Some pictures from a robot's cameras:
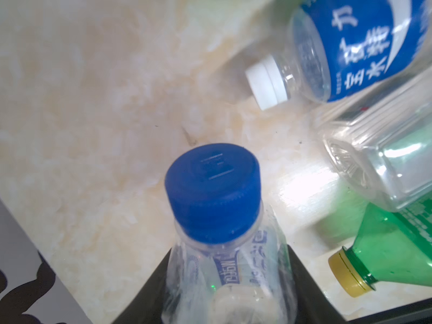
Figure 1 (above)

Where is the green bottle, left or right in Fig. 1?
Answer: right
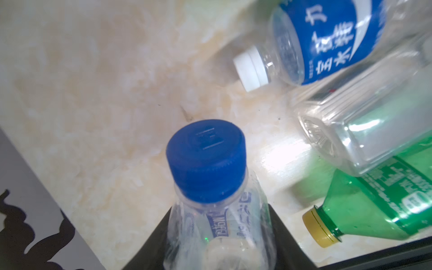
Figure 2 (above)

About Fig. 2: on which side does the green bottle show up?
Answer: right
